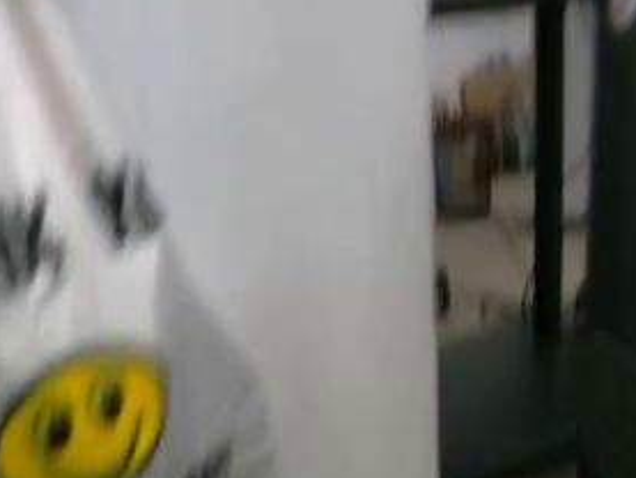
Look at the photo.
### Check the photo: how much farther is the point at (x=269, y=86) than the point at (x=154, y=205)? Round it. Use a full sentence.
In this image, the point at (x=269, y=86) is behind the point at (x=154, y=205) by roughly 16 cm.

### Say the depth of the point at (x=150, y=33). Round it. Use a full sentence.
The estimated depth of the point at (x=150, y=33) from the camera is 49 cm.

### Hey, which is nearer the camera, the point at (x=210, y=332) or the point at (x=384, y=401)? Use a full sentence.
When the point at (x=210, y=332) and the point at (x=384, y=401) are compared by distance to the camera, the closer is the point at (x=210, y=332).

### At what distance from the camera does the point at (x=531, y=403) appear? Round it. Use a full sentence.
Along the camera's viewing axis, the point at (x=531, y=403) is 133 cm out.

### How much distance separates the camera from the point at (x=531, y=451)? Round it. Use a full sentence.
Judging by eye, the point at (x=531, y=451) is 122 cm from the camera.

### What distance separates the point at (x=531, y=451) from the point at (x=269, y=86)? Round it. Use a full sentence.
A straight line from the point at (x=531, y=451) to the point at (x=269, y=86) would be 81 cm long.

